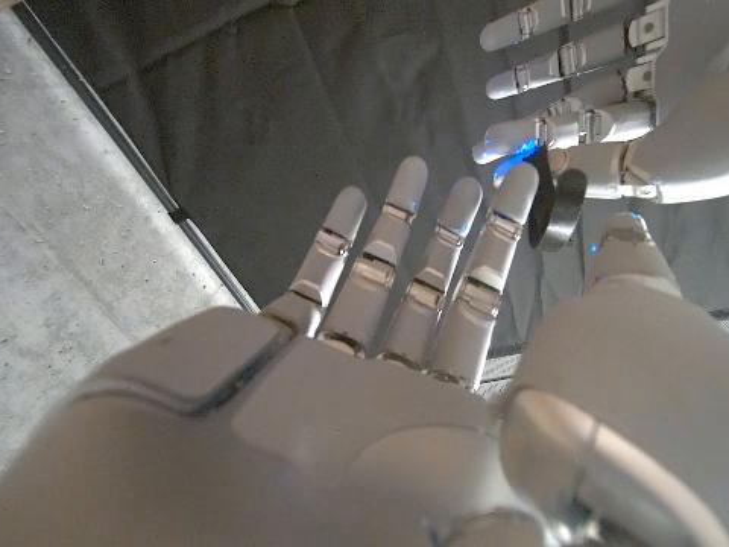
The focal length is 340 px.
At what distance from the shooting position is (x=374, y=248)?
0.132 metres

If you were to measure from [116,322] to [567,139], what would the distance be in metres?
0.724

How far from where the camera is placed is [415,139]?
1.961 feet

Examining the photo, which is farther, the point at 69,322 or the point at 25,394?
the point at 69,322

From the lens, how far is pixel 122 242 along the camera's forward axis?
0.690 meters

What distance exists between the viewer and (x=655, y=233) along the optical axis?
575 mm

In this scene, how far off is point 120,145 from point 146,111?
0.279 feet

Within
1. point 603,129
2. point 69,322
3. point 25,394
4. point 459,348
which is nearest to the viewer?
point 459,348

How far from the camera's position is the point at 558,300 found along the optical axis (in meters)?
0.696

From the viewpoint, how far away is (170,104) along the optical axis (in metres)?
0.650

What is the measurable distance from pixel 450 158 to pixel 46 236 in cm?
63.7

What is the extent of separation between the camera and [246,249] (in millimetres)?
792

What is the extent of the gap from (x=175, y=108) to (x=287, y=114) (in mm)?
193

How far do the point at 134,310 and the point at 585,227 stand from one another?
2.788 feet

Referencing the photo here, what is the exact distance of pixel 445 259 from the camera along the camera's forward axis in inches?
5.43

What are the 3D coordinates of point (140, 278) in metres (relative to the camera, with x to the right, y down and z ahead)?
(-0.406, 0.011, 0.706)

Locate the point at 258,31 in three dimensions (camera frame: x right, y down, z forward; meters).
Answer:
(-0.156, -0.344, 0.567)

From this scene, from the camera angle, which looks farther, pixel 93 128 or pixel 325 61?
pixel 93 128

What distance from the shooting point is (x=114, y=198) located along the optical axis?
697 mm

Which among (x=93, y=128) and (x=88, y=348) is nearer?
(x=88, y=348)

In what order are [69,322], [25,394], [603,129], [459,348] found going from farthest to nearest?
[69,322]
[25,394]
[603,129]
[459,348]

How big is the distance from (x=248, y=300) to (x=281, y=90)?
0.456 metres

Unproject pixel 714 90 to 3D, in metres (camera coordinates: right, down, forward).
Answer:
(0.130, -0.064, 0.108)
